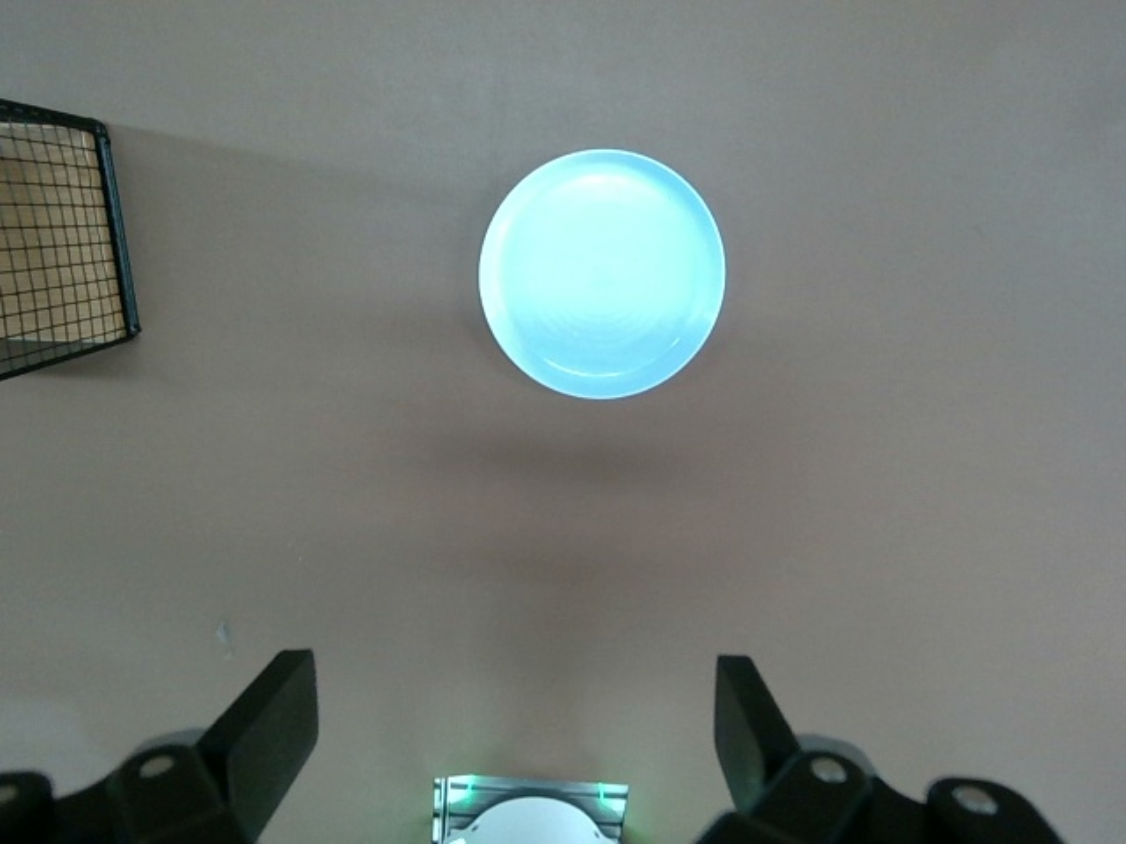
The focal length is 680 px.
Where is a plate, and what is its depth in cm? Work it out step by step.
Pixel: (600, 275)
Edge pixels: (602, 150), (602, 398)
Apparent span = 398 − 150 = 248 px
Actual span ≈ 18.6 cm
Distance = focal length × actual span / apparent span = 680 × 18.6 / 248 = 51.0 cm
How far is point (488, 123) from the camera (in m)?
0.49
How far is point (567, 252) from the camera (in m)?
0.52
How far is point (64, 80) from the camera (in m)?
0.48
